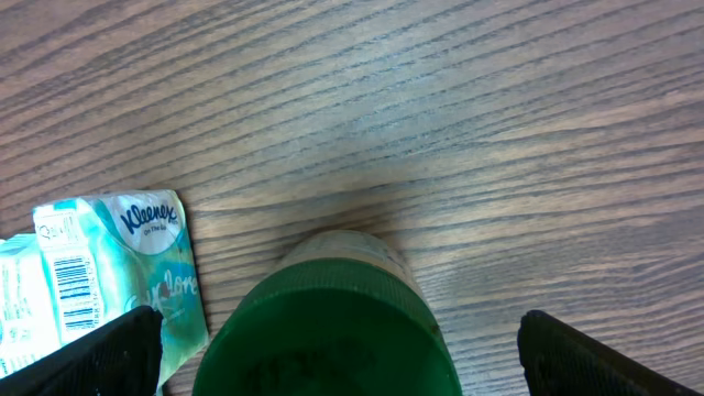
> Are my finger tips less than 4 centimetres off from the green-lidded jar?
Yes
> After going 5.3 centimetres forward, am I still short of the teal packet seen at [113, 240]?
No
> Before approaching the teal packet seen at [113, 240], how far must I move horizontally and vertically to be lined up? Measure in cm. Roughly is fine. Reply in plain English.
Needs 8 centimetres to the left and 1 centimetre up to point at the teal packet seen at [113, 240].
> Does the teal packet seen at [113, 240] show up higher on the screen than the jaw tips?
Yes.
